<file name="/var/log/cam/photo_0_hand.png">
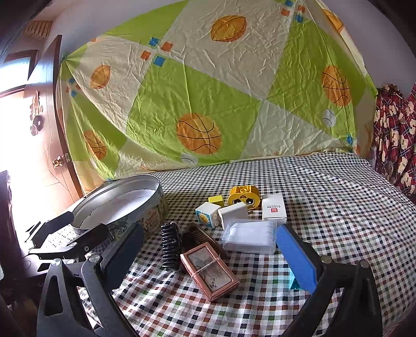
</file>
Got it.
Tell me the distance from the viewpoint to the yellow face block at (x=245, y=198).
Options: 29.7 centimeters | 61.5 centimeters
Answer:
29.7 centimeters
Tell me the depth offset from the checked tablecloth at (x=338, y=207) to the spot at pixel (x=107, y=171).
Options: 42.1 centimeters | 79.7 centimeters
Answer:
42.1 centimeters
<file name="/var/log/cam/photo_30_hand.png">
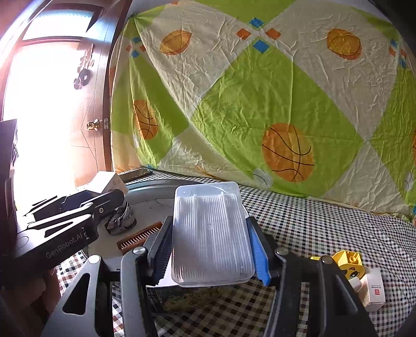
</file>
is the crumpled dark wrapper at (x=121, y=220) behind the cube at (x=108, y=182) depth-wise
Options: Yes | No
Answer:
Yes
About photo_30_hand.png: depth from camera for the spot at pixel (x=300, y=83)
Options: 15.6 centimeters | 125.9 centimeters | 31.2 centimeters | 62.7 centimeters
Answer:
31.2 centimeters
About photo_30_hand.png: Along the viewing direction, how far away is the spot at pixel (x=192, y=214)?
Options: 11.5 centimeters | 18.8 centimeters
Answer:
11.5 centimeters
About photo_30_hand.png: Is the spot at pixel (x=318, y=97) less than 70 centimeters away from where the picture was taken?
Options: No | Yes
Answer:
Yes
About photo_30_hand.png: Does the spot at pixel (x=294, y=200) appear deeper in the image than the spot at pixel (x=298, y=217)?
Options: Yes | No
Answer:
Yes
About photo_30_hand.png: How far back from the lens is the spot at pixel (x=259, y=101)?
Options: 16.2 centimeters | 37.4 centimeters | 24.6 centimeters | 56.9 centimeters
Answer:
37.4 centimeters
